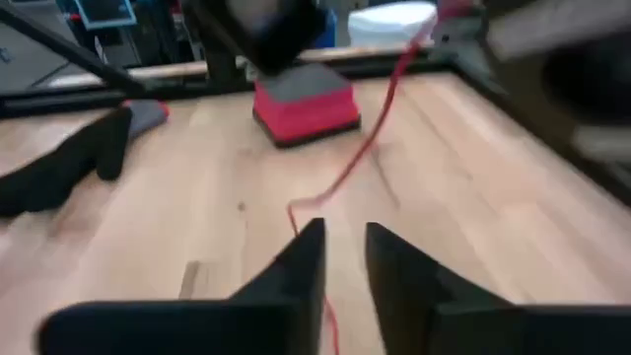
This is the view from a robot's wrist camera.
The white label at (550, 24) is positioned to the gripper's right.
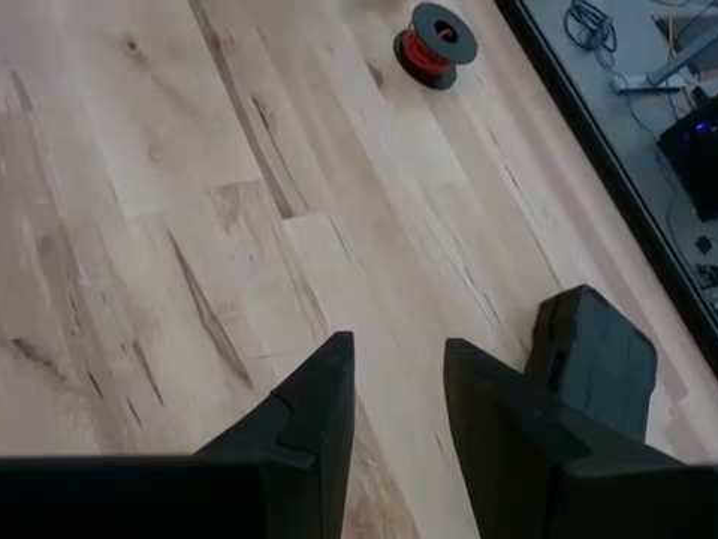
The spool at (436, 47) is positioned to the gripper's right.
